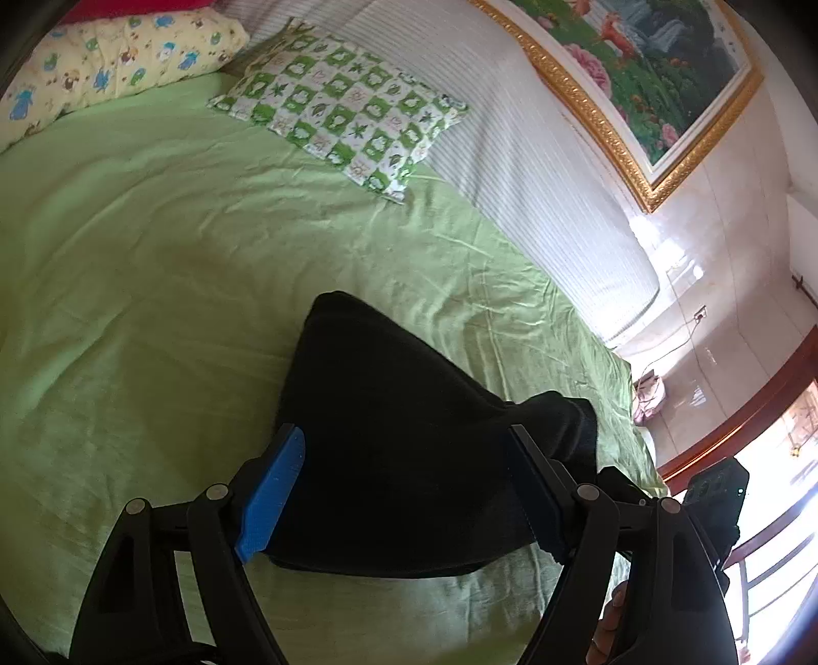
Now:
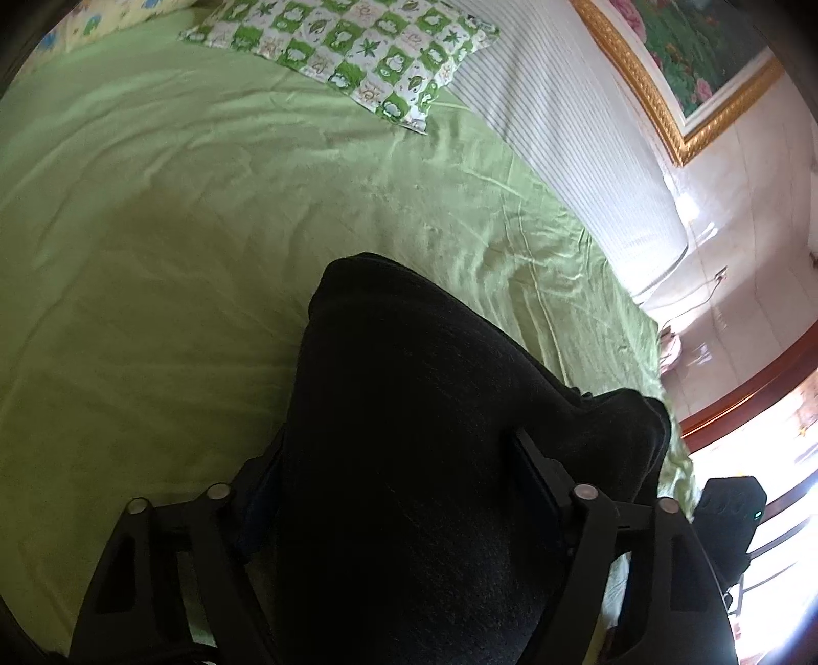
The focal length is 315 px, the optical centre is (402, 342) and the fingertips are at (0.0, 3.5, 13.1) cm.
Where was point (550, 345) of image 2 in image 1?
[495, 373]
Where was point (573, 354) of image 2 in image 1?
[520, 383]
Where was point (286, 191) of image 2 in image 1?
[291, 250]
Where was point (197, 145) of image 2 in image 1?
[230, 211]
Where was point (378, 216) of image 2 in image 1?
[355, 271]
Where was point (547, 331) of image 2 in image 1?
[494, 363]
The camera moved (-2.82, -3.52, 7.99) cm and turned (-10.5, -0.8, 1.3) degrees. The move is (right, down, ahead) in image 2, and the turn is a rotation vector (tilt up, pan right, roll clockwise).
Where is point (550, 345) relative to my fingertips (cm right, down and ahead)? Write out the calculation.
In image 1: (495, 373)
Lens distortion: too large to triangulate
Estimated depth ≈ 28.9 cm
Right of the camera ≈ 14.7 cm
Down from the camera ≈ 0.2 cm
Offset = (right, down, depth) - fingertips = (14.7, 0.2, 28.9) - (0.0, 3.5, 13.1) = (14.7, -3.3, 15.8) cm
Between the fingers? no
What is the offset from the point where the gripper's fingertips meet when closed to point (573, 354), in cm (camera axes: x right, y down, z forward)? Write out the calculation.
In image 1: (520, 383)
Lens distortion: too large to triangulate
Estimated depth ≈ 30.6 cm
Right of the camera ≈ 18.6 cm
Down from the camera ≈ 1.3 cm
Offset = (right, down, depth) - fingertips = (18.6, 1.3, 30.6) - (0.0, 3.5, 13.1) = (18.6, -2.2, 17.5) cm
Between the fingers? no
